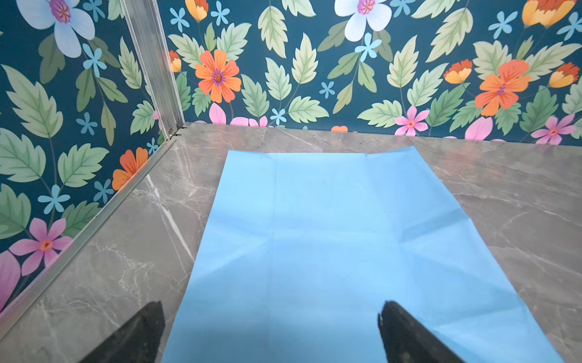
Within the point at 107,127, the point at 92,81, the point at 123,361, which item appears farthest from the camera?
the point at 107,127

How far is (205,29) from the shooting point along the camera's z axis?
1.248ft

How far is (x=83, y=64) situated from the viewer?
28.2 centimetres

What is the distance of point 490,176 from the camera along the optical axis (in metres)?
0.342

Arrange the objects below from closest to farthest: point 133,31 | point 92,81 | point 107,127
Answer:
point 92,81, point 107,127, point 133,31

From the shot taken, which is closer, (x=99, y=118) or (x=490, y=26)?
(x=99, y=118)

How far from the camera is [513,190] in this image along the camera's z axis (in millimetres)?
319

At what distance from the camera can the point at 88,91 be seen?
0.957 feet

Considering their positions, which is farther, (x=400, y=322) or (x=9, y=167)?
(x=9, y=167)

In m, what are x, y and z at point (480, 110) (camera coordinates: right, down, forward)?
(0.338, -0.119, 0.433)

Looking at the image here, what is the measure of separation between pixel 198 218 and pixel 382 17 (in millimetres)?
390

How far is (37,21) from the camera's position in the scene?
22.8cm

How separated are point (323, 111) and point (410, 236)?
28.0 cm

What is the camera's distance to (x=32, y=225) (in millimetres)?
229

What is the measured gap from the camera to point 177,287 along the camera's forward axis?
19.0 centimetres

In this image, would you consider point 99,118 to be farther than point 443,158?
No

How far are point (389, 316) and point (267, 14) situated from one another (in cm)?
41.9

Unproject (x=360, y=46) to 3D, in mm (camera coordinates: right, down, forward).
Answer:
(113, -210, 387)

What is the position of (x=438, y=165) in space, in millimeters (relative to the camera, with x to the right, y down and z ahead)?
(220, -22, 357)

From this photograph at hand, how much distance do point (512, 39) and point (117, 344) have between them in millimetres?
560

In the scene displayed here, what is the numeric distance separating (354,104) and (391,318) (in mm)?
409

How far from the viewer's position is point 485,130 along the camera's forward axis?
45.2cm

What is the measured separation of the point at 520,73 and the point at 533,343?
1.325ft
